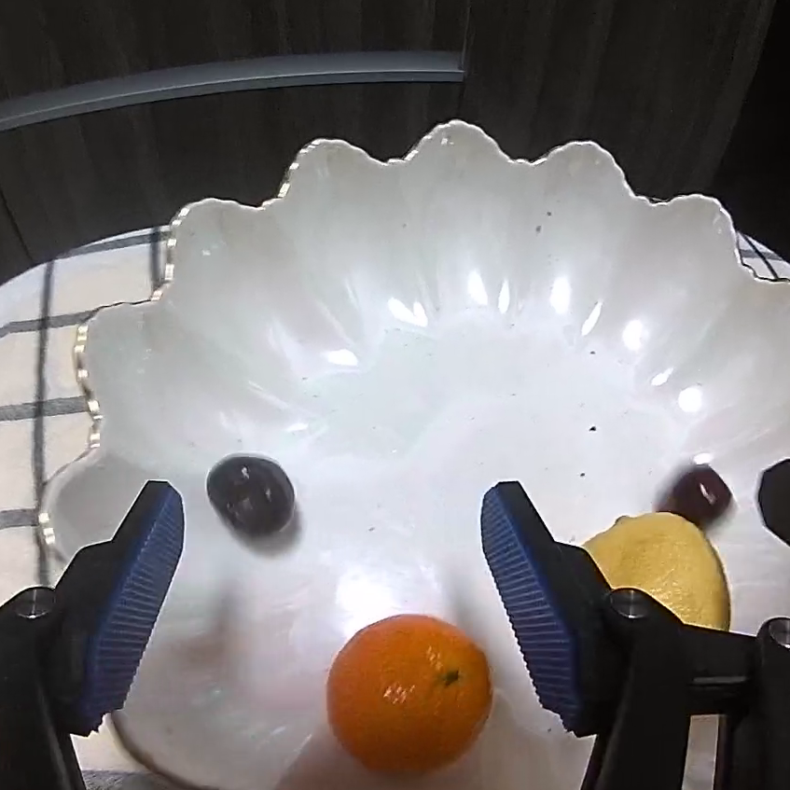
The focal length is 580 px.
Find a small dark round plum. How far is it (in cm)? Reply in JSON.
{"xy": [253, 495], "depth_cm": 17.5}
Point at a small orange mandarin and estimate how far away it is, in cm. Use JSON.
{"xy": [408, 685], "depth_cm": 12.7}
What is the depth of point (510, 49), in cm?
57.2
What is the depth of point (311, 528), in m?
0.198
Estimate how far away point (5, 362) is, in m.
0.254
